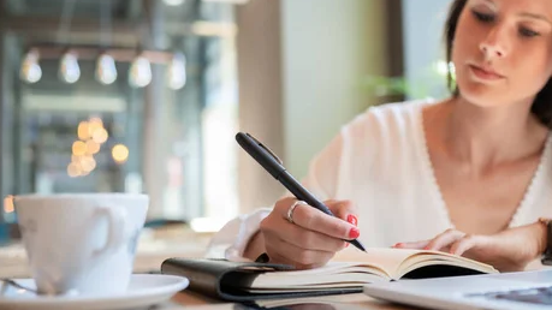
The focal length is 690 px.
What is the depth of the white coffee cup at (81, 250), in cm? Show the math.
Edges: (14, 203), (149, 203)
Real size ≈ 11.5 cm
Size in pixels = 149 − 14 = 135 px
Distance = focal length × real size ÷ size in pixels = 690 × 11.5 ÷ 135 = 58.8 cm
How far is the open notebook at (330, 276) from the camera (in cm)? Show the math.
Edges: (188, 284), (491, 265)
Real size ≈ 33.1 cm
Size in pixels = √((491 − 188)² + (284 − 265)²) = 304 px
Distance = focal length × real size ÷ size in pixels = 690 × 33.1 ÷ 304 = 75.1 cm
